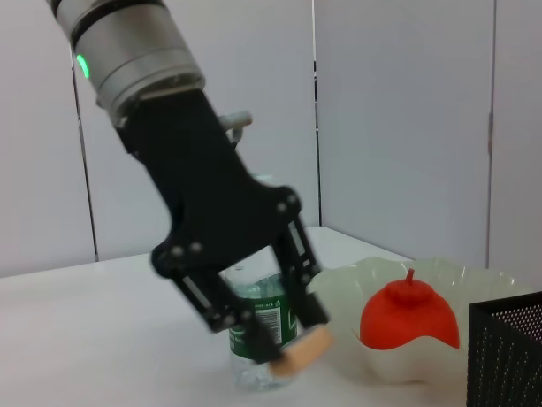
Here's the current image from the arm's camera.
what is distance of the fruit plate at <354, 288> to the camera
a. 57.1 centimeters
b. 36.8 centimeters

a.

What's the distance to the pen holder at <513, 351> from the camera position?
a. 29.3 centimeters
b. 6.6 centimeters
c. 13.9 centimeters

a.

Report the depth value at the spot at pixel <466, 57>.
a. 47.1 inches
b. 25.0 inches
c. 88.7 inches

b.

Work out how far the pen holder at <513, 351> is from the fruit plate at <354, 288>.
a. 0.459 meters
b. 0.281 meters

b.

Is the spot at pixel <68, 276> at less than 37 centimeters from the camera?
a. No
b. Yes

a.

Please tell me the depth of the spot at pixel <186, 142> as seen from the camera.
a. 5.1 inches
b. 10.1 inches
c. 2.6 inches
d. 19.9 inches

b.

